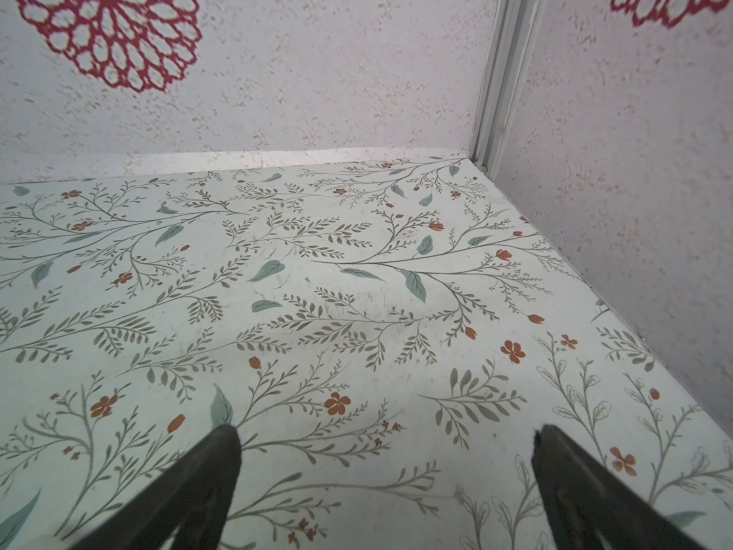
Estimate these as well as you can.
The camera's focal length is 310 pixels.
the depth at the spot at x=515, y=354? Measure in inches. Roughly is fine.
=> 8
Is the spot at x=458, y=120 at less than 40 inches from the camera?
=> Yes.
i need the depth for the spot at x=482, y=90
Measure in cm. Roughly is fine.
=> 44
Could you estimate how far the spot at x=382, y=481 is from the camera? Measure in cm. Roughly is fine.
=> 16
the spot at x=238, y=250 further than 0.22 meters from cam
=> Yes.
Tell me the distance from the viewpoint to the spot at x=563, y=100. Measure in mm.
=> 337
